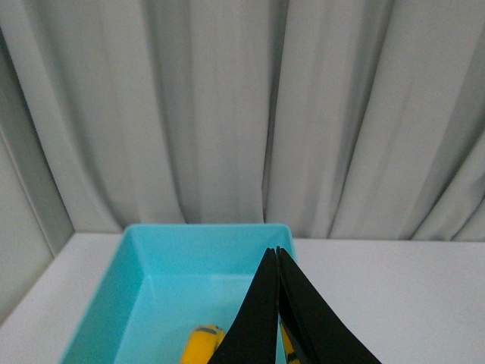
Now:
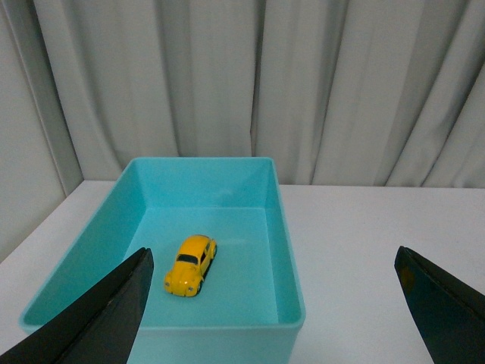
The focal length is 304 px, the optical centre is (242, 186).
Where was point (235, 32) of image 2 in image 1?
[246, 83]
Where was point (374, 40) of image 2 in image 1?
[412, 92]
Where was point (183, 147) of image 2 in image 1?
[185, 199]
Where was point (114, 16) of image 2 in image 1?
[102, 63]
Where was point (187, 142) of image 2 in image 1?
[189, 195]
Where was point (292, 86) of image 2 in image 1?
[311, 140]
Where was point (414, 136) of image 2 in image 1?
[449, 191]
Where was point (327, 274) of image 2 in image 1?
out of view
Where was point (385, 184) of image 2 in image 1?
[411, 237]
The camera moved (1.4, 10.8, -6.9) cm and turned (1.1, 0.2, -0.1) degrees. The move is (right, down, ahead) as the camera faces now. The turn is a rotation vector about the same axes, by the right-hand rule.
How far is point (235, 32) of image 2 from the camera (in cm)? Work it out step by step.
Match in image 1: (246, 83)
Lens distortion: small
Without the rotation = (246, 83) rotated by (-1.1, -0.2, 0.1) degrees = (245, 89)
Parallax in y = 89 − 32 = 57 px
Pixels from centre = 89 − 186 = -97 px
Depth = (focal length × move down − pixels from centre × move ahead) ÷ parallax = (304 × 10.8 − (-97) × (-6.9)) ÷ 57 = (3283.2 − 669.3) ÷ 57 = 2613.9 ÷ 57 = 45.9 cm
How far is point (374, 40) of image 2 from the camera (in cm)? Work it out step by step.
Match in image 1: (412, 92)
Lens distortion: small
Without the rotation = (412, 92) rotated by (-1.1, -0.2, 0.1) degrees = (410, 99)
Parallax in y = 99 − 40 = 59 px
Pixels from centre = 99 − 186 = -87 px
Depth = (focal length × move down − pixels from centre × move ahead) ÷ parallax = (304 × 10.8 − (-87) × (-6.9)) ÷ 59 = (3283.2 − 600.3) ÷ 59 = 2682.9 ÷ 59 = 45.5 cm
